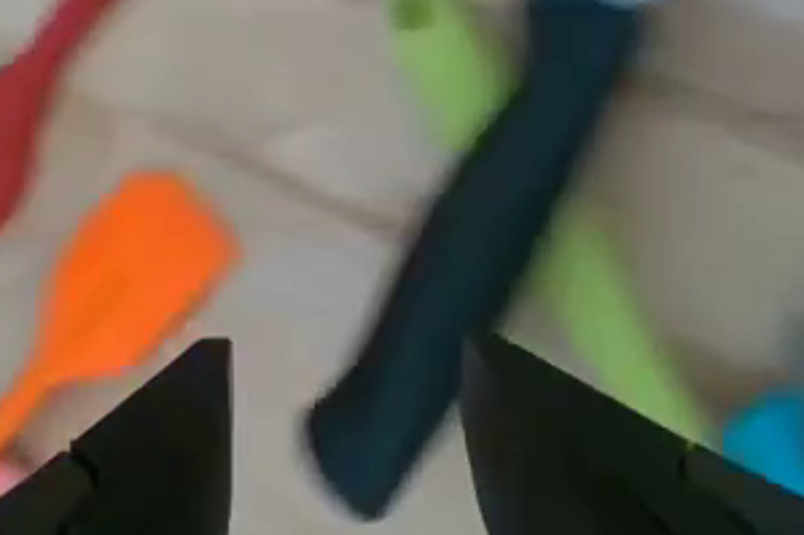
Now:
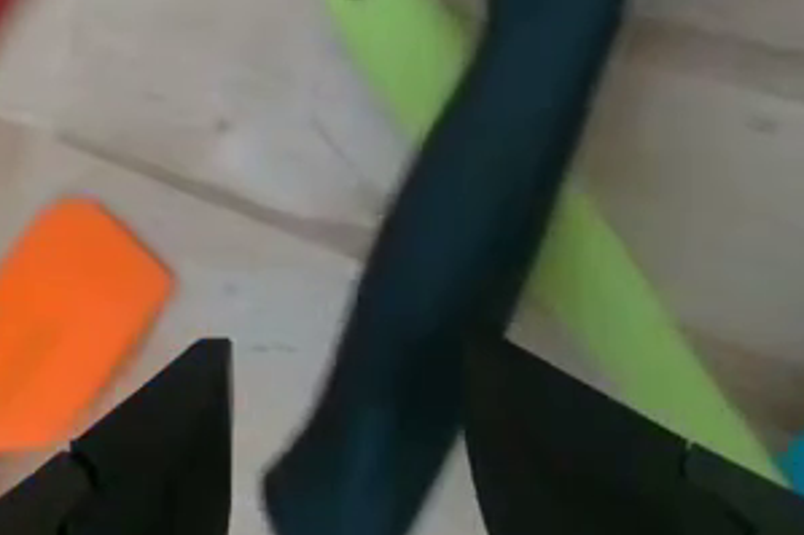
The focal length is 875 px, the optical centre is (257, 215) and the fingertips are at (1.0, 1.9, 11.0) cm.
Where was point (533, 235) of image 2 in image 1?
[525, 257]
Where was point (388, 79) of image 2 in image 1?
[435, 101]
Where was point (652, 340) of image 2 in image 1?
[626, 335]
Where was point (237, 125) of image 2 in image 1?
[305, 122]
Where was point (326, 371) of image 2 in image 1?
[356, 341]
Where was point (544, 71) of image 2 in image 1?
[558, 116]
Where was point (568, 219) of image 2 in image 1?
[566, 231]
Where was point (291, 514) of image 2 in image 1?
[323, 441]
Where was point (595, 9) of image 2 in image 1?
[601, 73]
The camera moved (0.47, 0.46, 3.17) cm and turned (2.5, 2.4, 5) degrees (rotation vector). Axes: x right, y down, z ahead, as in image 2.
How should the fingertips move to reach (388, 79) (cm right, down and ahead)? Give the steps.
Same point in image 1: (435, 101)
Lens distortion: small
Without the rotation = (435, 101) rotated by (-2.5, -2.4, -5) degrees = (388, 127)
Disparity in y = 127 - 79 = 48 px
Pixels from centre = 127 - 215 = -88 px
Depth = (focal length * move down - pixels from centre * move ahead) / disparity = (875 * 0.46 - (-88) * 3.17) / 48 = (402.5 - (-278.96)) / 48 = 681.46 / 48 = 14.2 cm
Right of the camera = (x - centre x) * depth / focal length = (388 - 257) * 14.2 / 875 = 2.1 cm
Down from the camera = (y - centre y) * depth / focal length = (79 - 215) * 14.2 / 875 = -2.2 cm
From the fingertips = (right, down, depth) - fingertips = (2.1, -2.2, 14.2) - (1.0, 1.9, 11.0) = (1.1, -4.1, 3.2) cm
Between the fingers? no
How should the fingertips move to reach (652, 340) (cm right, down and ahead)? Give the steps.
Same point in image 1: (626, 335)
Lens distortion: small
Without the rotation = (626, 335) rotated by (-2.5, -2.4, -5) degrees = (596, 341)
Disparity in x = 596 - 652 = -56 px
Pixels from centre = 596 - 257 = 339 px
Depth = (focal length * move right - pixels from centre * move ahead) / disparity = (875 * 0.47 - 339 * 3.17) / (-56) = (411.25 - 1074.63) / (-56) = -663.38 / (-56) = 11.8 cm
Right of the camera = (x - centre x) * depth / focal length = (652 - 257) * 11.8 / 875 = 5.3 cm
Down from the camera = (y - centre y) * depth / focal length = (340 - 215) * 11.8 / 875 = 1.7 cm
From the fingertips = (right, down, depth) - fingertips = (5.3, 1.7, 11.8) - (1.0, 1.9, 11.0) = (4.3, -0.2, 0.8) cm
Between the fingers? maybe
